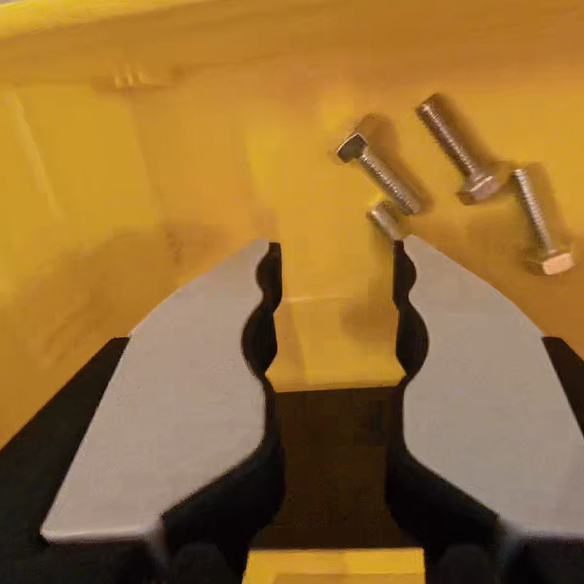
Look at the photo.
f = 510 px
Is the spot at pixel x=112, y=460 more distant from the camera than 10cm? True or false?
False
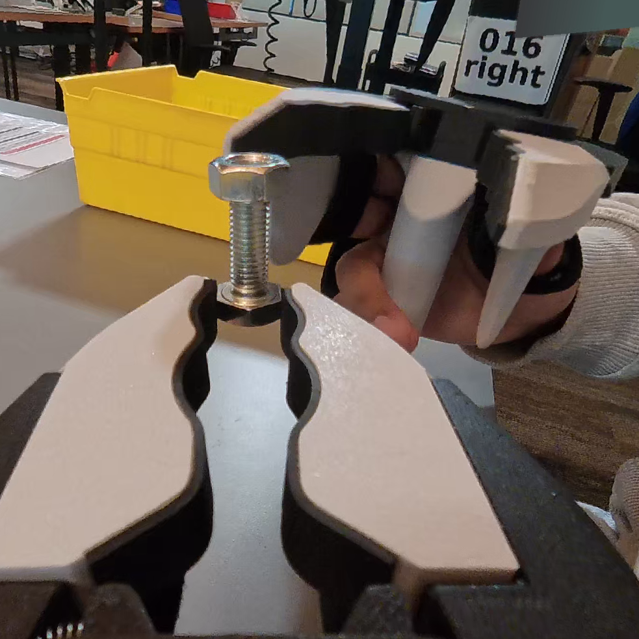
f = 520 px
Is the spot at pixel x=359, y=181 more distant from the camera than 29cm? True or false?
False
